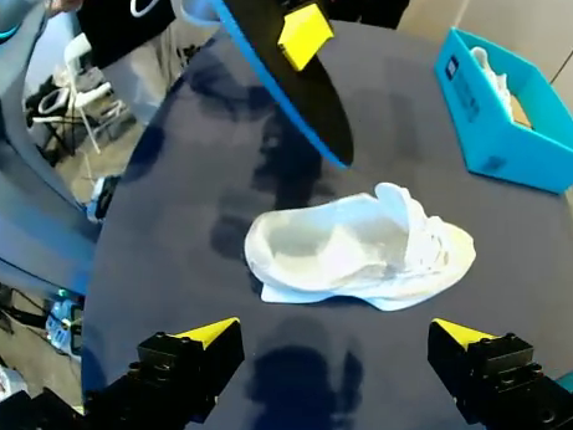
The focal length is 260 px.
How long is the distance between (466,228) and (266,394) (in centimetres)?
38.1

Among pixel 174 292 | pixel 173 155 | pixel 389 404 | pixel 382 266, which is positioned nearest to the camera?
pixel 382 266

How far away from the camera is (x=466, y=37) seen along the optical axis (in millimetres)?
423

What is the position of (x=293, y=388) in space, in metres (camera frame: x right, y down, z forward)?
(0.000, 0.207, 0.266)

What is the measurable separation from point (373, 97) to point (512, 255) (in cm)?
40.7

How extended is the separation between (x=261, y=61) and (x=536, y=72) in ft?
2.646

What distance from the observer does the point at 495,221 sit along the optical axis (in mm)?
342

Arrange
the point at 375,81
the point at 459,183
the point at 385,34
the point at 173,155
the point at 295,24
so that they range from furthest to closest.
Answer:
1. the point at 385,34
2. the point at 375,81
3. the point at 173,155
4. the point at 459,183
5. the point at 295,24

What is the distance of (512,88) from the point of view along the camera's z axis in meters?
0.483

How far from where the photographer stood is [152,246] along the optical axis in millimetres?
361

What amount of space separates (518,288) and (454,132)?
1.088 feet

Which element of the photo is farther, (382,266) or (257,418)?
(257,418)

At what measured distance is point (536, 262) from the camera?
300 mm

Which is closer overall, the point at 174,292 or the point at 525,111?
the point at 174,292

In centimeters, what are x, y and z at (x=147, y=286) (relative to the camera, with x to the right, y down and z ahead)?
(-20.8, 9.8, 33.5)

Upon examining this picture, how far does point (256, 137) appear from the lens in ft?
1.441

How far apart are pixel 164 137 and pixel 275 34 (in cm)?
42.4

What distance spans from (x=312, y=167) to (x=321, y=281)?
21.3 cm

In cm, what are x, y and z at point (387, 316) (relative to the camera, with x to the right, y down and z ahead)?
(12.4, 12.9, 29.7)

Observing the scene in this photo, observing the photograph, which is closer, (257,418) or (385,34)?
(257,418)

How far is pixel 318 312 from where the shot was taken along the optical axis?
1.007 feet

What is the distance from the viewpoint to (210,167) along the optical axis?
0.417 metres

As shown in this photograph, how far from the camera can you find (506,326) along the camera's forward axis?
26.3 cm
